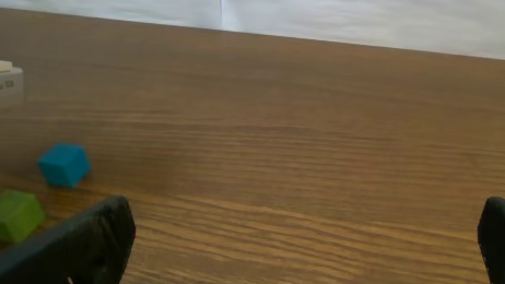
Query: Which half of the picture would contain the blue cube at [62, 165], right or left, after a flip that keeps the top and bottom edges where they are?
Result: right
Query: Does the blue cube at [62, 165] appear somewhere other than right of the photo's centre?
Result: yes
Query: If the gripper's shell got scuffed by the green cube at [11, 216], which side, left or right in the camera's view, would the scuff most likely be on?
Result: left
